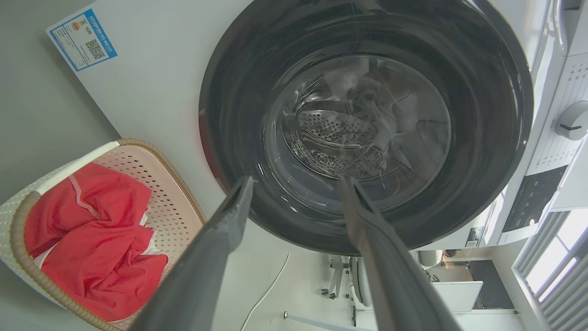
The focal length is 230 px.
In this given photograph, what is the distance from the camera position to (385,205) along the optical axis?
0.44 meters

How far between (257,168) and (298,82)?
0.17m

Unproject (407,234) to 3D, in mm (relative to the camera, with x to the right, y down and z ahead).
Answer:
(219, 115, 431)

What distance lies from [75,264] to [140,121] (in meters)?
0.26

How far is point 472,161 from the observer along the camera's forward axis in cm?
31.9

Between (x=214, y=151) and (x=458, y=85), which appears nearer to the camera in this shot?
(x=458, y=85)

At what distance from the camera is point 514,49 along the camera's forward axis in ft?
0.76

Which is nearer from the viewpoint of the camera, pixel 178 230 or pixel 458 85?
pixel 458 85

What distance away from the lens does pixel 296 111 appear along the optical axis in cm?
38.5

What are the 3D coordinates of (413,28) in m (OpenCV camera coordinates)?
(0.135, -0.169, 0.248)

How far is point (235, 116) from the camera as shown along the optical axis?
355 millimetres

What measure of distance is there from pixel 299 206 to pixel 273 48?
302mm

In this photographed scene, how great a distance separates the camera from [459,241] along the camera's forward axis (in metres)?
0.46

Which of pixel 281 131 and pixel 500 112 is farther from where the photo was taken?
pixel 281 131

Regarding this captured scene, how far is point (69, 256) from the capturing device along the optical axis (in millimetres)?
306

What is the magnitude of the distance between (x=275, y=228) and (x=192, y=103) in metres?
0.30

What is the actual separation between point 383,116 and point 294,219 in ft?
0.88

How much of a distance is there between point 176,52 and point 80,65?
200 millimetres

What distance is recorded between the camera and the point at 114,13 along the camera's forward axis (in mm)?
310

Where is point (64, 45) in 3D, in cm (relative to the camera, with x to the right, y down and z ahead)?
(-39.3, -22.2, 35.3)

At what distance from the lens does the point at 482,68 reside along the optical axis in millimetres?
251
